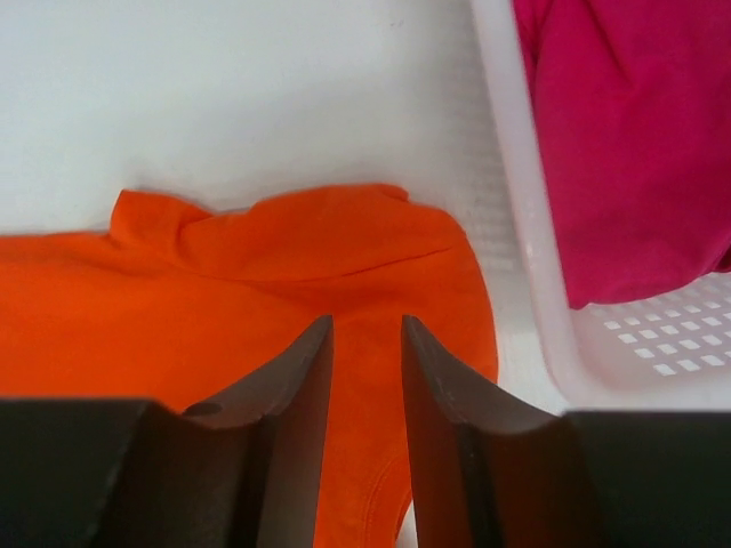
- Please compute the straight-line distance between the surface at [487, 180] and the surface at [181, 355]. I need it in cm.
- Approximately 22.4 cm
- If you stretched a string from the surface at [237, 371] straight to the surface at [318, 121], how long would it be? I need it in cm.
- Approximately 16.6 cm
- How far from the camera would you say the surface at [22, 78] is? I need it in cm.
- Approximately 27.8 cm
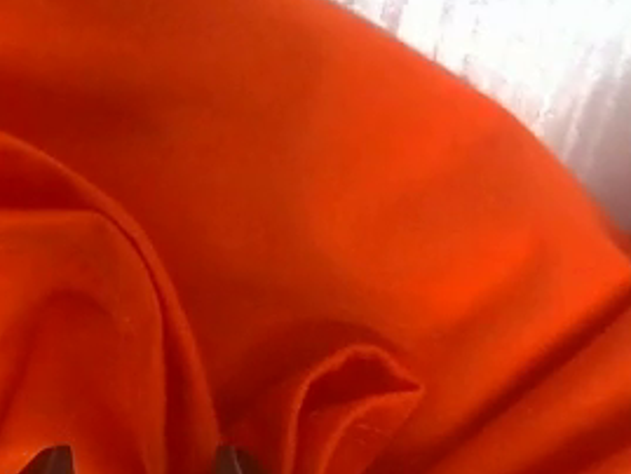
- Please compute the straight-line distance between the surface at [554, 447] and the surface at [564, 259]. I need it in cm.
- Approximately 3.2 cm
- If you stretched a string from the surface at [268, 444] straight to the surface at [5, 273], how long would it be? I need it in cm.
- Approximately 5.5 cm
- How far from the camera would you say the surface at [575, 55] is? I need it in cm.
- Approximately 17.4 cm
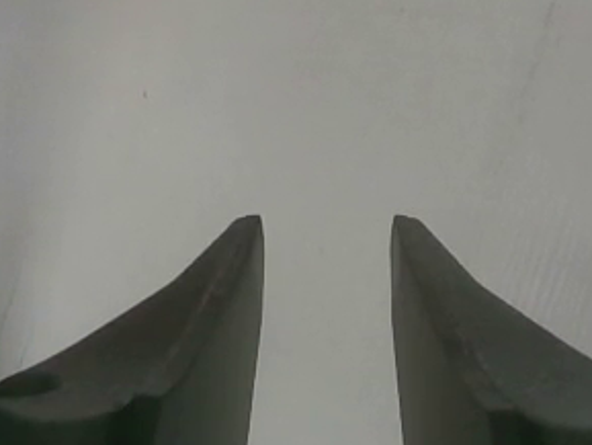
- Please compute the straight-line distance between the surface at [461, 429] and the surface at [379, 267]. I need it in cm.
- Approximately 39.0 cm
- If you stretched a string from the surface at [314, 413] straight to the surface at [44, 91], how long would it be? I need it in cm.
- Approximately 39.1 cm
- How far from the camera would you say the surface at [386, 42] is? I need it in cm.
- Approximately 46.9 cm
